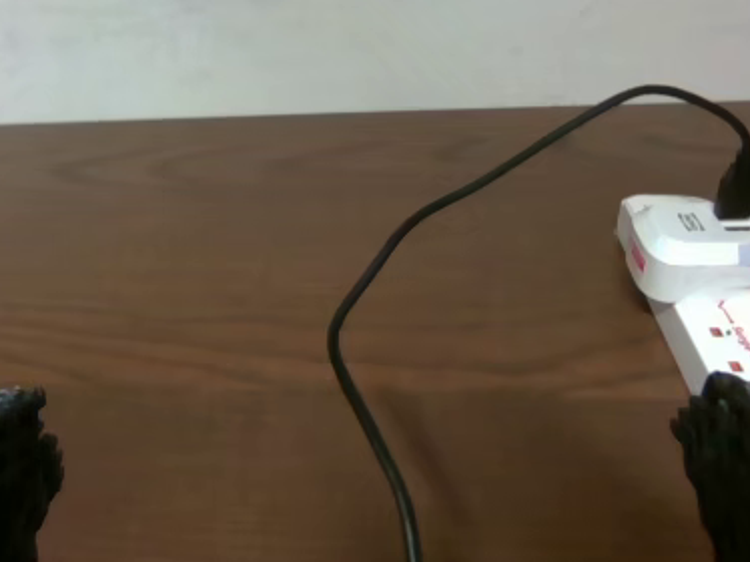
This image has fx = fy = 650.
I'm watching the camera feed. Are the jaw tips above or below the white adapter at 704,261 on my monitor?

Below

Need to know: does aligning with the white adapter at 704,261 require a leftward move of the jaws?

No

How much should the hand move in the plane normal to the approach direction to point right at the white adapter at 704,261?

Right: 0.167 meters; down: 0.079 meters

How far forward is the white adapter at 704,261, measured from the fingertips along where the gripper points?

0.198 meters

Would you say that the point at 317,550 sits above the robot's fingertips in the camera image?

No

